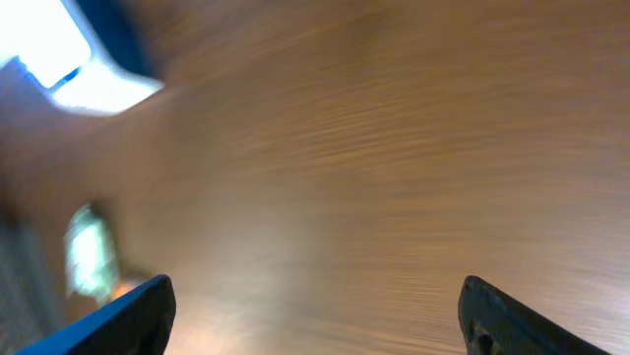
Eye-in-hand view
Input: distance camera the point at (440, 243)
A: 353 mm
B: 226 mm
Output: B: 226 mm
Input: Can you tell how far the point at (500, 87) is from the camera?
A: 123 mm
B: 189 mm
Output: B: 189 mm
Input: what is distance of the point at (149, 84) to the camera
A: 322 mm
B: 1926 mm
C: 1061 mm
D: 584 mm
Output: A: 322 mm
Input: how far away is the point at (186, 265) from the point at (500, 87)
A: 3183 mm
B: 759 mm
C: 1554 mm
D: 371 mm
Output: D: 371 mm
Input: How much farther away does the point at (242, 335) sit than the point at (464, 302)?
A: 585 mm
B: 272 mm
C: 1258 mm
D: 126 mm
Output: B: 272 mm
